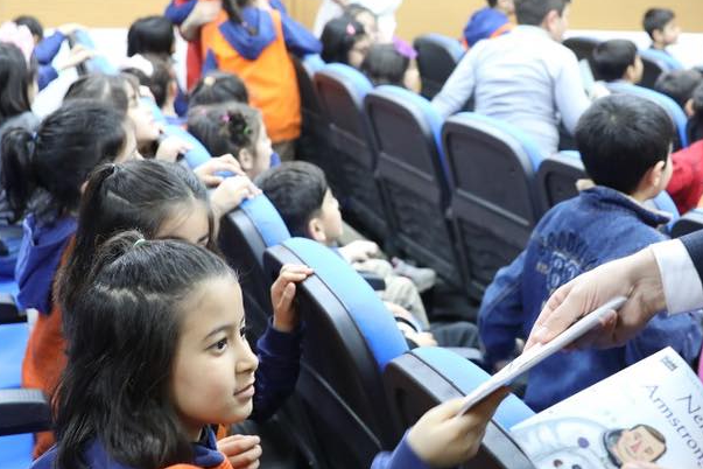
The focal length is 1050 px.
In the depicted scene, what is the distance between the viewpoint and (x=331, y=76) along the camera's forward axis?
427 cm

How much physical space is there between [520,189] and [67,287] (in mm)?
1509

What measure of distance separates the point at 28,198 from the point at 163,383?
1.42 metres

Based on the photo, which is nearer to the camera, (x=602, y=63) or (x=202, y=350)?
(x=202, y=350)

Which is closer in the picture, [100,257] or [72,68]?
[100,257]

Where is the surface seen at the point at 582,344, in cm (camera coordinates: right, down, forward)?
(26, 13, 119)

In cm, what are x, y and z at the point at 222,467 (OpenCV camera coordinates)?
(-15, 28, 131)

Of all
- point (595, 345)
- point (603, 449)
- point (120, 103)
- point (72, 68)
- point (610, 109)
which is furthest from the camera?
point (72, 68)

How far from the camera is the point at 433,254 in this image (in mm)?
3773

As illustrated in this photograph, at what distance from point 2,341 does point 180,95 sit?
2.61 metres

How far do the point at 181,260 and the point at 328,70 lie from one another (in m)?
3.12

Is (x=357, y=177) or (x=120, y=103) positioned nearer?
(x=120, y=103)

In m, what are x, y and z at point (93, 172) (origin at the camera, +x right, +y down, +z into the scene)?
(-0.45, -0.11, 1.90)

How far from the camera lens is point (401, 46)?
5474 millimetres

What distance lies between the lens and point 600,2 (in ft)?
26.0

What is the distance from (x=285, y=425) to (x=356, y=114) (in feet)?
6.29

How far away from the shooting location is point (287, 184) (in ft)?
8.88

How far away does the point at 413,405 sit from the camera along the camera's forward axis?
4.26 ft

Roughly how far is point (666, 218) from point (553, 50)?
222 centimetres

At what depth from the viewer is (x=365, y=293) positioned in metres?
1.58

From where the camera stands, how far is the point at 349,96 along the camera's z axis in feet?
13.4

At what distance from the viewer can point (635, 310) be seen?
1137 mm

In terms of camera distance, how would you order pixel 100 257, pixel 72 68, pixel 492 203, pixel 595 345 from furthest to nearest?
1. pixel 72 68
2. pixel 492 203
3. pixel 100 257
4. pixel 595 345
